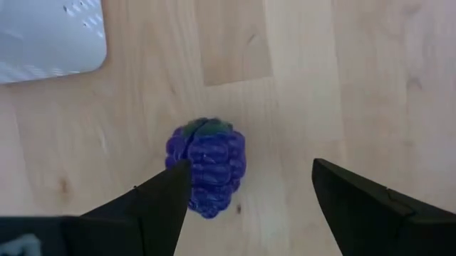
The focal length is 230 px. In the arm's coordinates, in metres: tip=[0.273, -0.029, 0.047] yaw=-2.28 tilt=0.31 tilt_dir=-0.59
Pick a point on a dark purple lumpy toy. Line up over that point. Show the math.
Dark purple lumpy toy: at (204, 141)
Where the gripper would land: (248, 159)
Offset right in the picture ~ -0.023 m
Offset up in the picture ~ 0.011 m
Picture right, in the arm's axes = (cos(yaw), sin(yaw)) = (cos(-2.28), sin(-2.28)) = (-0.651, -0.759)
Picture up, in the arm's axes = (-sin(yaw), cos(yaw)) = (0.759, -0.651)
Move = offset right * picture right + offset up * picture up = -0.023 * (-0.651, -0.759) + 0.011 * (0.759, -0.651) = (0.023, 0.010) m
New position = tip + move = (0.273, -0.029) + (0.023, 0.010) = (0.296, -0.019) m
Distance to move = sqrt(0.023**2 + 0.010**2) = 0.025 m
Lined up already (within 0.02 m)? 0.025 >= 0.02, so no
